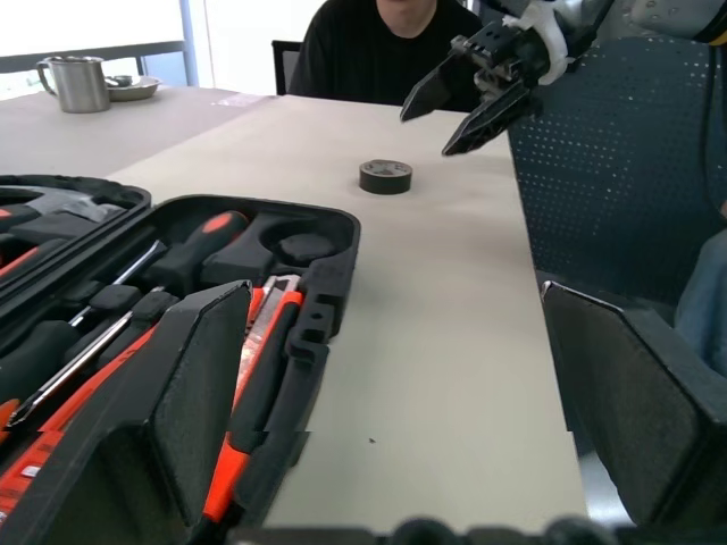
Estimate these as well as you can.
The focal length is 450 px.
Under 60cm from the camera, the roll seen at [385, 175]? yep
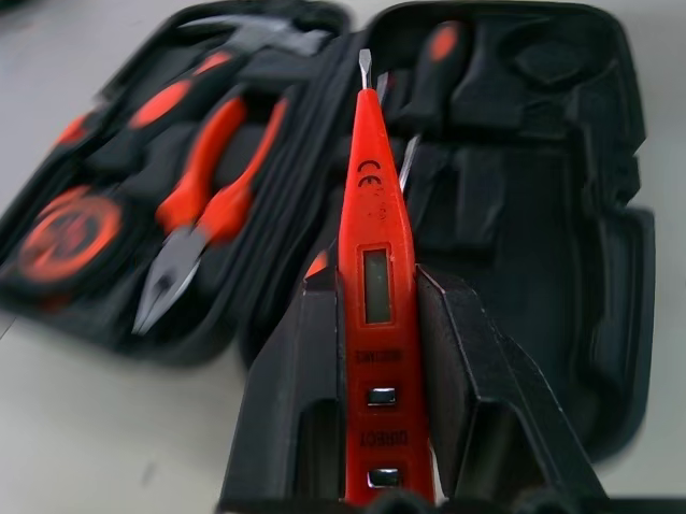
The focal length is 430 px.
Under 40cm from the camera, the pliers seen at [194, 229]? yep
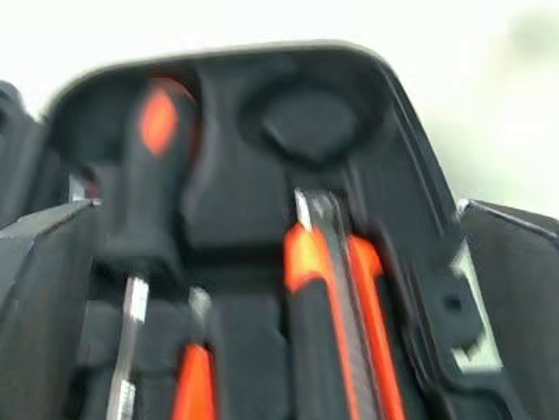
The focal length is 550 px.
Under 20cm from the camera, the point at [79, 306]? yep
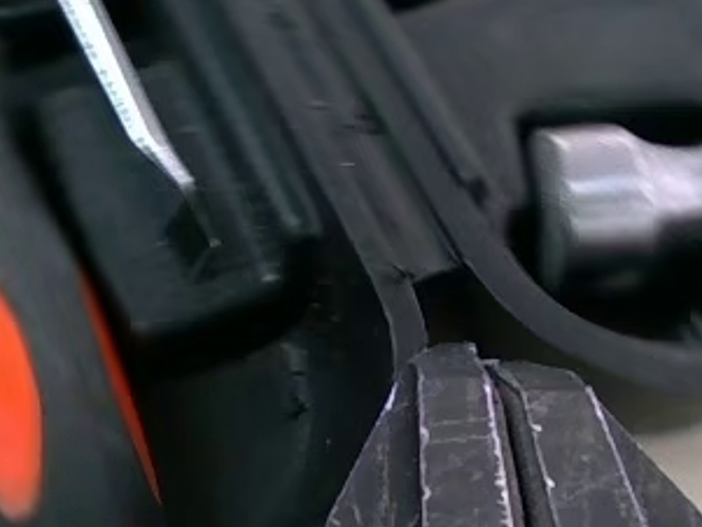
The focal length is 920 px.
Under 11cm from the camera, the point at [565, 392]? yep
